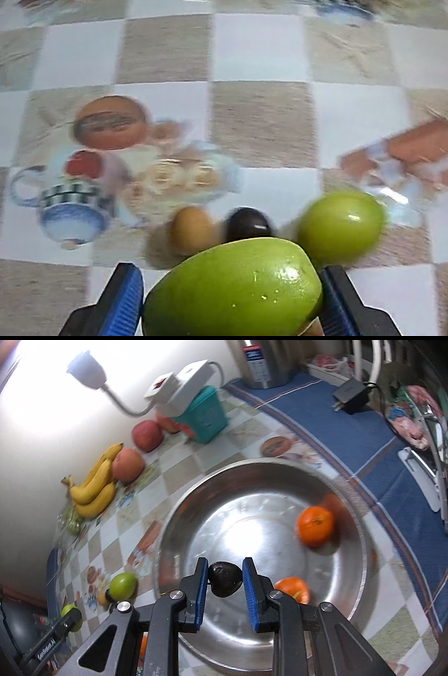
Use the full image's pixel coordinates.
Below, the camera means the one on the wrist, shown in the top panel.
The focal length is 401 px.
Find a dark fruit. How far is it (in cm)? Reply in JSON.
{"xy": [248, 224], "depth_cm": 20.5}
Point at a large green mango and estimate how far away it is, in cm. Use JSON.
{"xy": [231, 308], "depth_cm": 9.3}
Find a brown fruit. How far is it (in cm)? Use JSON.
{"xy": [189, 228], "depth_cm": 20.2}
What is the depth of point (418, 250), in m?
0.21
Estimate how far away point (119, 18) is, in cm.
29.0
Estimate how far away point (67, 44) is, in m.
0.28
